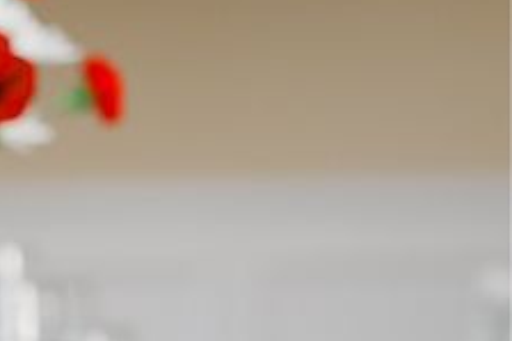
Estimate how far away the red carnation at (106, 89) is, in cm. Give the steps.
Edge pixels: (93, 55), (116, 123)
Actual span ≈ 4.3 cm
Apparent span = √((116 − 93)² + (123 − 55)²) = 72 px
Focal length ≈ 3210 px
Depth = focal length × actual span ÷ apparent span = 3210 × 4.3 ÷ 72 = 191.7 cm
